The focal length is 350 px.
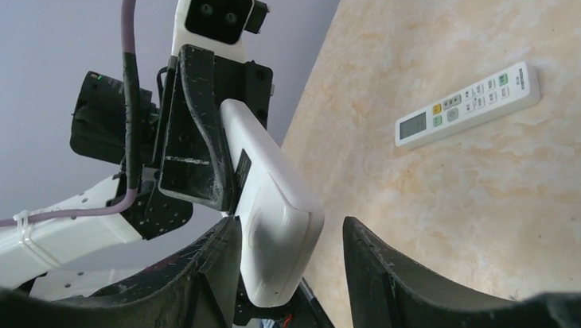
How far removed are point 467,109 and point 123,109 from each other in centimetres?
31.0

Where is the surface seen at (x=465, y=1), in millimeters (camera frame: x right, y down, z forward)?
(199, -186, 390)

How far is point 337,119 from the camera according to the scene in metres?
0.562

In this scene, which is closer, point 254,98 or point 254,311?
point 254,98

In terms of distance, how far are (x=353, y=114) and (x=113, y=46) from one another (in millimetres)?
433

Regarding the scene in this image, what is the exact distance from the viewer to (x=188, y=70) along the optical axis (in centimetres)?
22.3

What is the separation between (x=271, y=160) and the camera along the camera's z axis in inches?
6.14

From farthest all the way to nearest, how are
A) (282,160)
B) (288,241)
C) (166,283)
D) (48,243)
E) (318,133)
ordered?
1. (318,133)
2. (48,243)
3. (282,160)
4. (288,241)
5. (166,283)

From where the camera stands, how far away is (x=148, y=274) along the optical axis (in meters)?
0.084

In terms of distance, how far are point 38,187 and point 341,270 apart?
573mm

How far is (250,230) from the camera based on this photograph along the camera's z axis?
0.154m

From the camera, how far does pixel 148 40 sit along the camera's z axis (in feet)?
2.051

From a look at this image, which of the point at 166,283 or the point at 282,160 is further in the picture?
the point at 282,160

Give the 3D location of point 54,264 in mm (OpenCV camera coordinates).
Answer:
(-248, 106, 361)

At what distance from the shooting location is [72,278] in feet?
1.387

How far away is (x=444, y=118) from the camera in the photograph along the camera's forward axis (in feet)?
1.138

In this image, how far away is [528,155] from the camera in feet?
0.931

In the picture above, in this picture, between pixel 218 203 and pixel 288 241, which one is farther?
pixel 218 203

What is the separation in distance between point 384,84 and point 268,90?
0.275 meters

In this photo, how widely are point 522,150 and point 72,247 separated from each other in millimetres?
443

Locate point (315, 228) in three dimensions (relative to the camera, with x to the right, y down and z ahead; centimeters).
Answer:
(0.9, 2.4, 12.9)

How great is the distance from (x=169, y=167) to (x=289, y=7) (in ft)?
1.861

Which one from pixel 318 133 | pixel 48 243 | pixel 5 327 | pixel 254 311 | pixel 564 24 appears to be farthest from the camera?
pixel 318 133
